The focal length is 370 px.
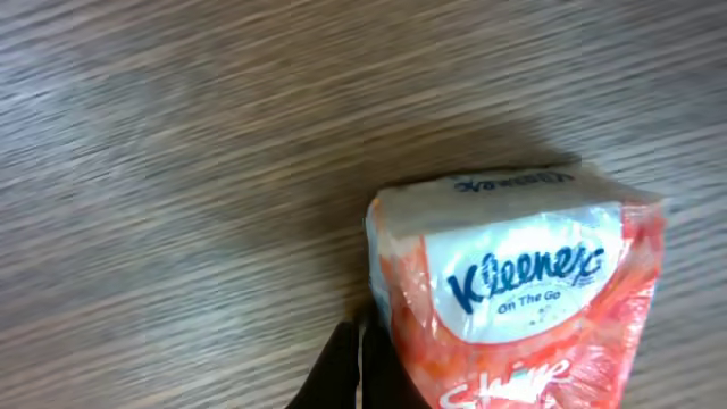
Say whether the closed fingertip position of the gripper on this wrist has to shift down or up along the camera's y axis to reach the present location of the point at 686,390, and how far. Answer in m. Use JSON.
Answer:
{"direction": "down", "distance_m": 0.029}

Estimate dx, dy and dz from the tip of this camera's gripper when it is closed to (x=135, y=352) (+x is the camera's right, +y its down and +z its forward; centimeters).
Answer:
(-6.0, 0.5, 0.2)

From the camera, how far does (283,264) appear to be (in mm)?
91

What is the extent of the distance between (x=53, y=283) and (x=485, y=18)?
11.4 cm

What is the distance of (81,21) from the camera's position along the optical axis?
67mm

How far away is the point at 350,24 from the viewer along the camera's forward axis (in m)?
0.071

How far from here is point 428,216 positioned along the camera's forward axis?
2.88 inches

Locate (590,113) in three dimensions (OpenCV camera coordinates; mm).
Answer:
(52, -20, 83)

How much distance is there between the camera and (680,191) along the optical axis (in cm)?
9.3

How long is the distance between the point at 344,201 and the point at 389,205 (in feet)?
0.039

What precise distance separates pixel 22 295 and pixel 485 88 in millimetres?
118

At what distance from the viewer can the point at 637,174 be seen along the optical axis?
0.295 feet

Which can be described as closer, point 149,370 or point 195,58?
point 195,58

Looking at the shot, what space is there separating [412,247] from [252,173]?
1.51 inches

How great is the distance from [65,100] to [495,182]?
0.090 metres

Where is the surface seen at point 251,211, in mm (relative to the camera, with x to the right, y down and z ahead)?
(-25, 2, 84)

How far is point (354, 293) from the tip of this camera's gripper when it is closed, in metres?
0.011

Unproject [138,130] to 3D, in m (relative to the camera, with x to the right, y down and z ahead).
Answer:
(-0.045, -0.015, 0.075)

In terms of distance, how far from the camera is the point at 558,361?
8.3cm

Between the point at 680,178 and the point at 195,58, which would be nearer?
the point at 195,58

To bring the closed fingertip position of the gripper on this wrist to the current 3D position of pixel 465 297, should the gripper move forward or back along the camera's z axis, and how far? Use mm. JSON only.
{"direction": "back", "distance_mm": 23}

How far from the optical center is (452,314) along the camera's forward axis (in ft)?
0.239

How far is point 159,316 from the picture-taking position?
0.093 metres

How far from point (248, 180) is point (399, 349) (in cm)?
4.9

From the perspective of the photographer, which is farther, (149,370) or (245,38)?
(149,370)
